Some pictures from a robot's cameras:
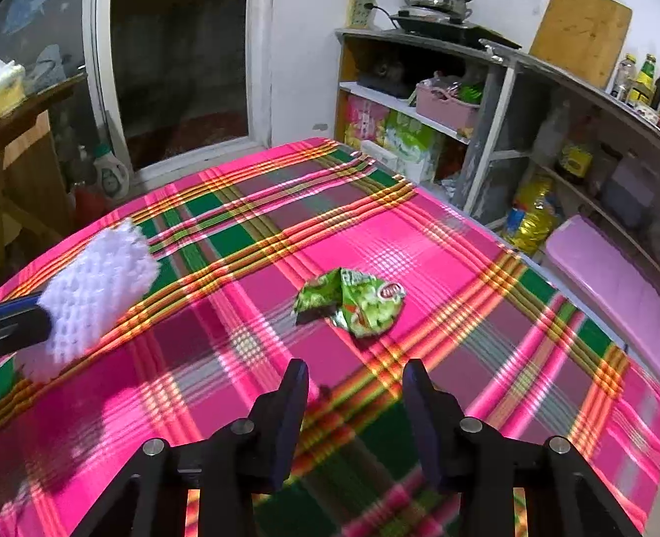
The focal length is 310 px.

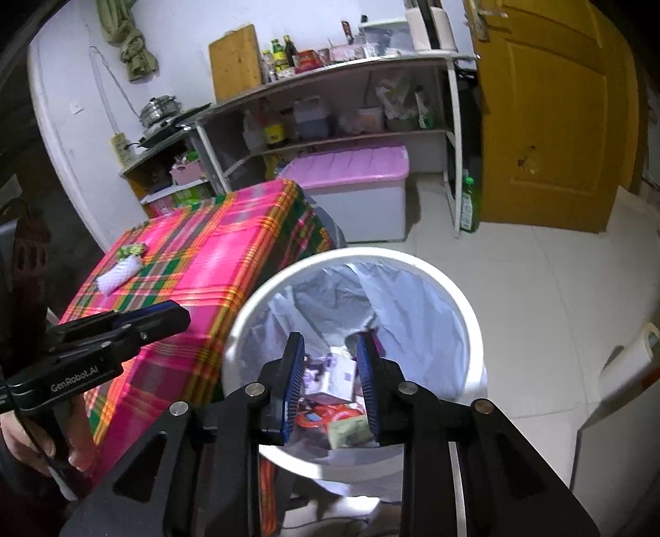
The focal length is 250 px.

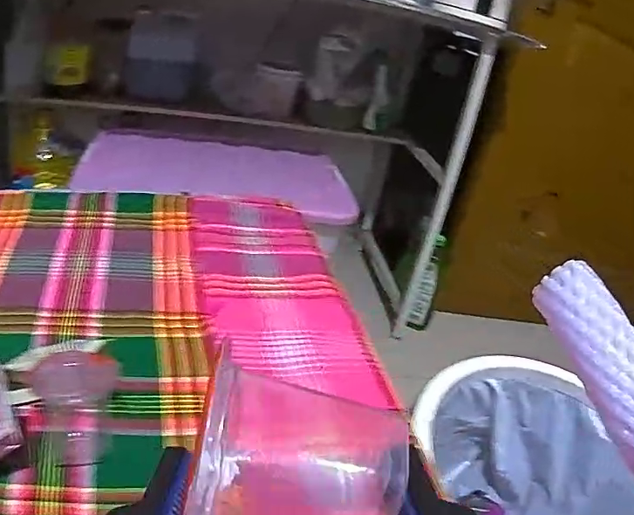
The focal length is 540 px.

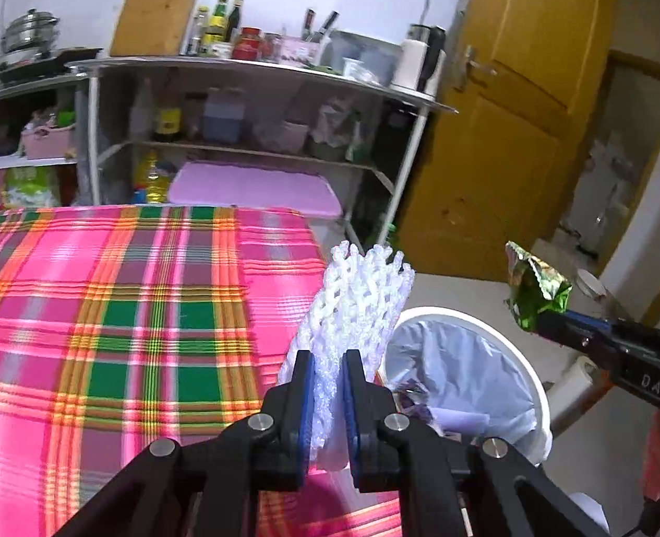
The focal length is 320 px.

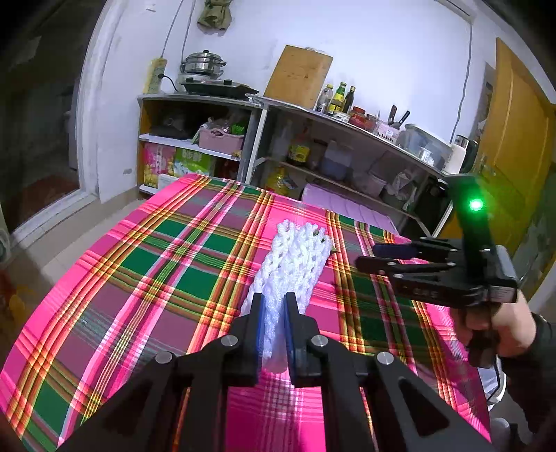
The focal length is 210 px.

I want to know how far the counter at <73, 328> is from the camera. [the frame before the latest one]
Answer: 22 centimetres.
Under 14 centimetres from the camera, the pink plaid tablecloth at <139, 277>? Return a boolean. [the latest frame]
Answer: False
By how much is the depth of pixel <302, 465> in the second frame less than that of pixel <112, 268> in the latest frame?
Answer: 4 centimetres.
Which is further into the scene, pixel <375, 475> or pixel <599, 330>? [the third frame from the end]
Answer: Pixel <599, 330>.
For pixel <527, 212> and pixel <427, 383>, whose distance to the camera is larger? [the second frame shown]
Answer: Pixel <527, 212>.
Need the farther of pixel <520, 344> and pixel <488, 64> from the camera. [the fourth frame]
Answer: Pixel <520, 344>.
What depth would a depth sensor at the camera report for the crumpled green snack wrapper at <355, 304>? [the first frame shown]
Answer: 17 centimetres.
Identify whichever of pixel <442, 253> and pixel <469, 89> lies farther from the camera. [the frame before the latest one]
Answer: Pixel <442, 253>.
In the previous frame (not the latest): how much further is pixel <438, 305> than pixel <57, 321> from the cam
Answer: 105 centimetres.
